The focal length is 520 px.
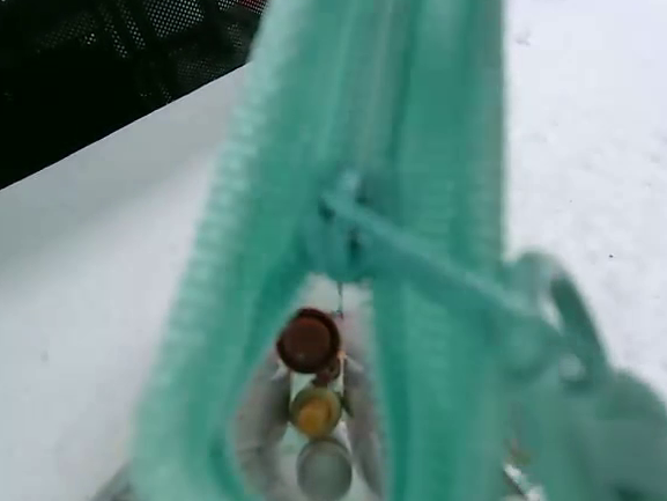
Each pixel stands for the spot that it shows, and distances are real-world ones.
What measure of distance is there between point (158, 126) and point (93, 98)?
6.95 inches

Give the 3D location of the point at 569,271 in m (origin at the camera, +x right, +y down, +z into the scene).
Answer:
(0.125, 0.011, 0.276)

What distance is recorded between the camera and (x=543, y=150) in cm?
33.2

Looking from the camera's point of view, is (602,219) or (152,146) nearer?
(602,219)

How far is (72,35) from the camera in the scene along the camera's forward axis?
52.5 cm

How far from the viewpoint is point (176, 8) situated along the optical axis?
53.7cm

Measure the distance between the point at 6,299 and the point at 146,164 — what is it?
0.461 ft

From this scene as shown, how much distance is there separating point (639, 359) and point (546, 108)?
0.191 metres

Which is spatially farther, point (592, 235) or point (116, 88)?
point (116, 88)

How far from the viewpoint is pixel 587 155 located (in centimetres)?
31.9

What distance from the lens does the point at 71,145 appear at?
60.1cm

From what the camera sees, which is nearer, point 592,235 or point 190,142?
point 592,235

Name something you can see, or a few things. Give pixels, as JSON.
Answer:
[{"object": "stationery", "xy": [309, 338]}]

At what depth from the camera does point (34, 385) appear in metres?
0.314

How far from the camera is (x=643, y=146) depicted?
31.1 cm

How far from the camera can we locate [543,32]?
413 mm

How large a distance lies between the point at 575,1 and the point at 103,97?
475mm

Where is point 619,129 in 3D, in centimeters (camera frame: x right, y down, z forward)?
(17.7, -7.5, 32.5)
